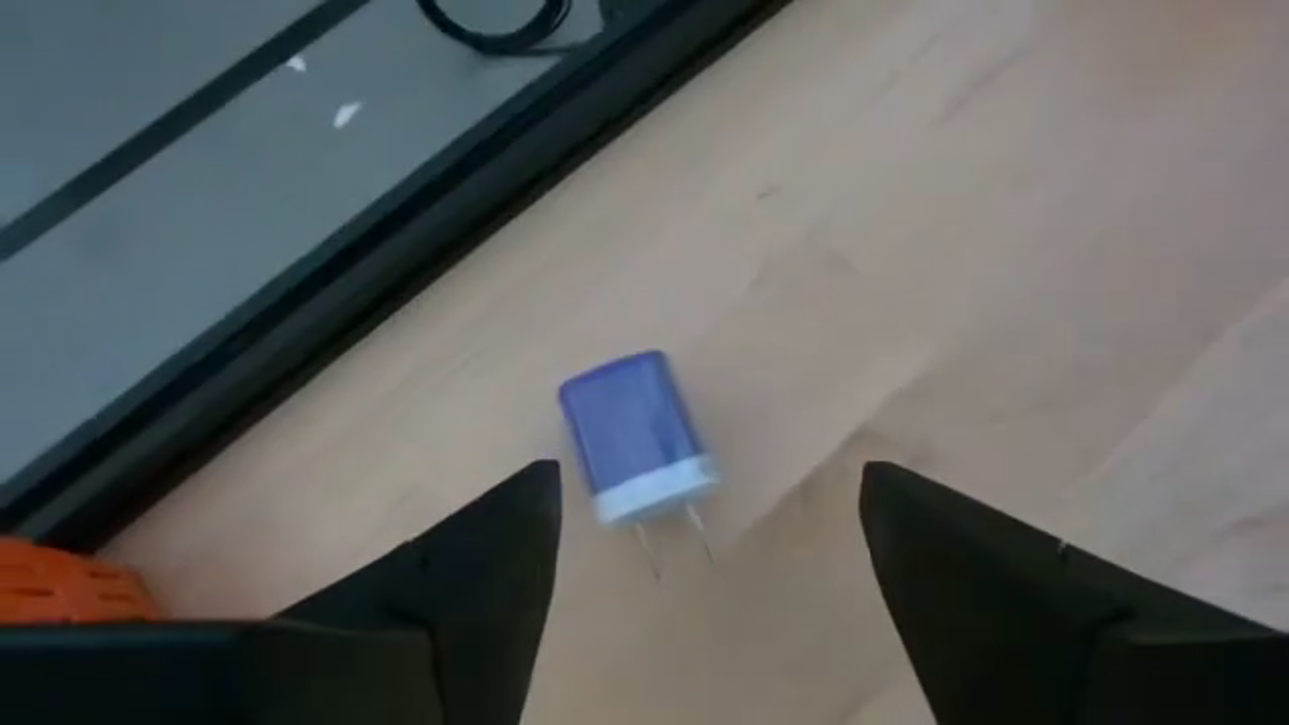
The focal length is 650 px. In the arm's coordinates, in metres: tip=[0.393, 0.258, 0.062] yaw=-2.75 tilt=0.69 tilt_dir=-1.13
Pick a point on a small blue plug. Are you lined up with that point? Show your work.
Small blue plug: at (639, 440)
Spot straight below the gripper: (700, 523)
Offset right in the image ≈ -0.014 m
Offset up in the image ≈ 0.014 m
Image right, in the arm's axes = (cos(yaw), sin(yaw)) = (cos(-2.75), sin(-2.75)) = (-0.924, -0.382)
Image up, in the arm's axes = (-sin(yaw), cos(yaw)) = (0.382, -0.924)
Move = offset right × image right + offset up × image up = -0.014 × (-0.924, -0.382) + 0.014 × (0.382, -0.924) = (0.018, -0.008) m
Goal = tip + move = (0.393, 0.258) + (0.018, -0.008) = (0.411, 0.250) m
Distance to move = √(0.018² + (-0.008)²) = 0.01970 m
Lined up (within 0.02 m)? 0.01970 < 0.02, so yes
